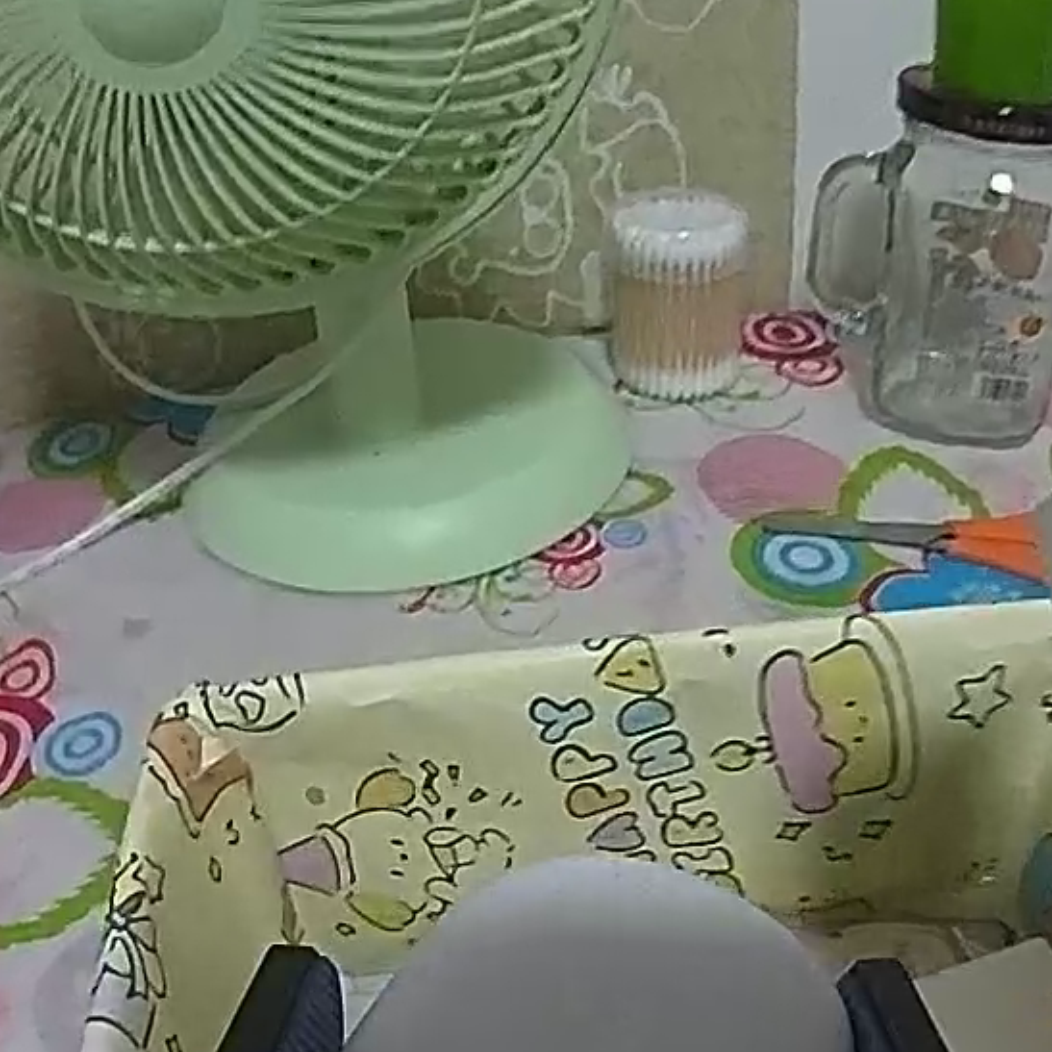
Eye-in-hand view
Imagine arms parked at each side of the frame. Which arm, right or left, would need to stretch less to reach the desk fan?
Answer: left
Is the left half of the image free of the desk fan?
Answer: no
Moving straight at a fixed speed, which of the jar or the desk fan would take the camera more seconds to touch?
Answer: the jar
